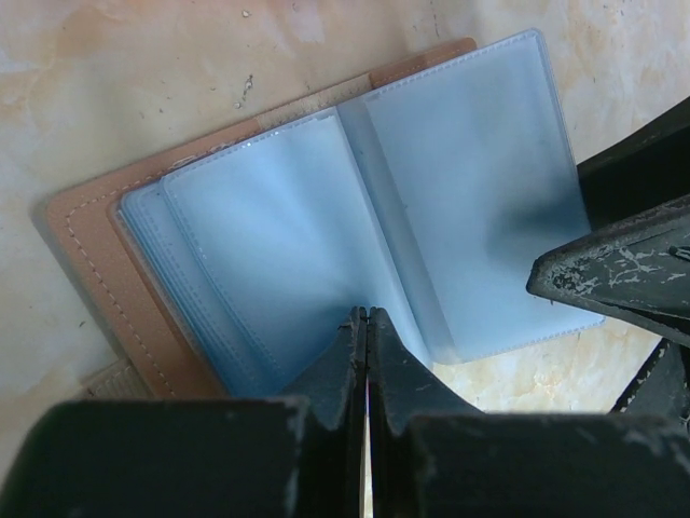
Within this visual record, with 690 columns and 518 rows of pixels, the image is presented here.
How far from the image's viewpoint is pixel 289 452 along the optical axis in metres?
0.033

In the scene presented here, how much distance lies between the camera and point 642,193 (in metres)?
0.140

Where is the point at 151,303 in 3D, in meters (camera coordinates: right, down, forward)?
(-0.049, 0.011, 0.120)

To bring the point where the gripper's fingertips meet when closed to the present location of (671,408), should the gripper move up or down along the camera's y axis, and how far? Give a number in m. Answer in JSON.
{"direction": "down", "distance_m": 0.088}

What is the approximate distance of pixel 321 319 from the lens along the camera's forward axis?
14.1 cm

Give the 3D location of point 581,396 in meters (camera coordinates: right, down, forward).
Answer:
(0.132, 0.077, 0.252)

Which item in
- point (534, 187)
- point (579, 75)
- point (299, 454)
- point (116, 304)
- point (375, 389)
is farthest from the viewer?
point (579, 75)

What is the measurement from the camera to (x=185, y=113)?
0.124 metres

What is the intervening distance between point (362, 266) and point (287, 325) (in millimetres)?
30

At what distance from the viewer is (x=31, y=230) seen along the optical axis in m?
0.107

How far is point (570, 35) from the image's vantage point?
0.231 m

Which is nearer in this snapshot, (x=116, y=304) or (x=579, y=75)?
(x=116, y=304)

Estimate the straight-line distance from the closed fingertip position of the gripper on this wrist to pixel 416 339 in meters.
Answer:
0.021

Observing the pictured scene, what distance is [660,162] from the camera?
0.133 meters

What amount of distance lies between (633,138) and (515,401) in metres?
0.131

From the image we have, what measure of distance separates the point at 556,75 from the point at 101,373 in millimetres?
230

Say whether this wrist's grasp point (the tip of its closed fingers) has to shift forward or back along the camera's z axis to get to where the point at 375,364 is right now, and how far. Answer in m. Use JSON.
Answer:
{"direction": "back", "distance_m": 0.052}

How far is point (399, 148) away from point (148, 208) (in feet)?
0.237

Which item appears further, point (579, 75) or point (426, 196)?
point (579, 75)

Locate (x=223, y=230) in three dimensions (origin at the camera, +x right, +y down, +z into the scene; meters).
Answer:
(-0.032, -0.008, 0.126)

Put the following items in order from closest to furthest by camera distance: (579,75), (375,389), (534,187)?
(375,389) < (534,187) < (579,75)

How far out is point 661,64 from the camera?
296 millimetres

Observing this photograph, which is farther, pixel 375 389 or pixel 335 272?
pixel 335 272

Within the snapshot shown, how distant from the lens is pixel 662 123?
0.133 meters

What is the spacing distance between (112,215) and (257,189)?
3.6cm

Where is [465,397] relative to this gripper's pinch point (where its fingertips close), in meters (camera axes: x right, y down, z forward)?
(0.044, 0.040, 0.046)
